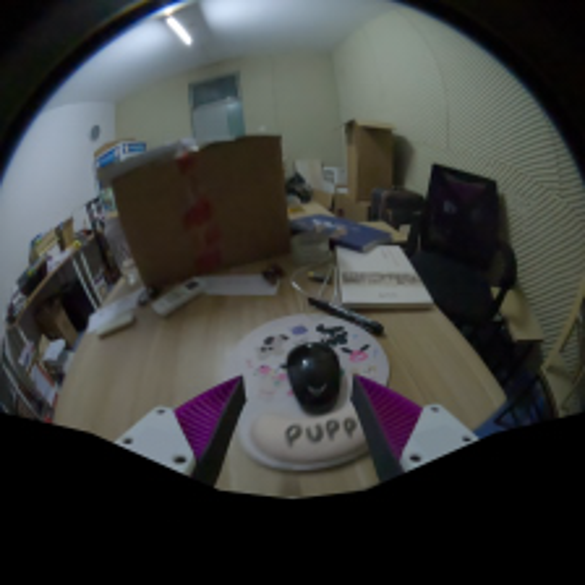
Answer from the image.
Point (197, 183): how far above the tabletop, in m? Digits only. 0.228
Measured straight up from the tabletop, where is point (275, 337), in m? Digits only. 0.000
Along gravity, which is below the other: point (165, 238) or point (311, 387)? point (311, 387)
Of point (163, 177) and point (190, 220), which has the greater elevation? point (163, 177)
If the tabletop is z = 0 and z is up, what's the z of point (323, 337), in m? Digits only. 0.000
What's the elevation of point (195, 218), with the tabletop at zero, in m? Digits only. 0.150
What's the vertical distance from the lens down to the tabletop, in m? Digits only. 0.263
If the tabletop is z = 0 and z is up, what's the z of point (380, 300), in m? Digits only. 0.015
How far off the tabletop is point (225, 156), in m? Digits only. 0.277
